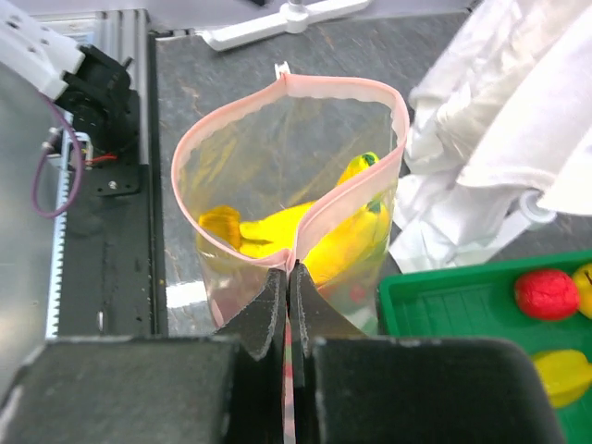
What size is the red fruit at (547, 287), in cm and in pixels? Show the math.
Real size ≈ 6.4 cm
Edges: (547, 269), (547, 320)
Apparent size = 320 - 269 = 51 px
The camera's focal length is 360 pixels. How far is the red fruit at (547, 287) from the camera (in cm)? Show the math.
Depth = focal length × real size / apparent size = 360 × 6.4 / 51 = 45.2 cm
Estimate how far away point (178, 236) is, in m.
0.512
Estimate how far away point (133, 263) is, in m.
0.491
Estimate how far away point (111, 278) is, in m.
0.480
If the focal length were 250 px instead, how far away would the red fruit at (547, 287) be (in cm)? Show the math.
Depth = focal length × real size / apparent size = 250 × 6.4 / 51 = 31.4 cm
